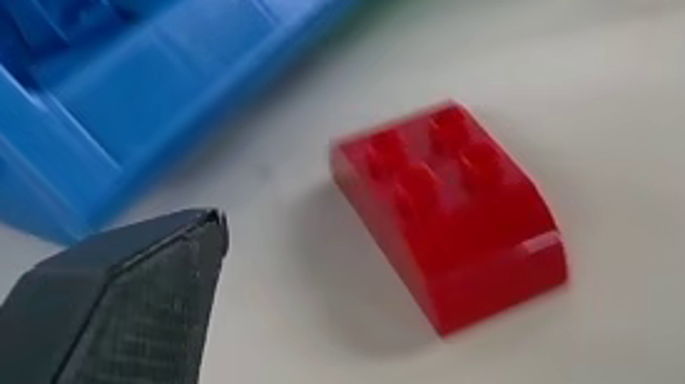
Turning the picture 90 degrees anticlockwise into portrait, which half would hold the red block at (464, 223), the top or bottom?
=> Top.
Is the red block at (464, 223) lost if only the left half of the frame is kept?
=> Yes.
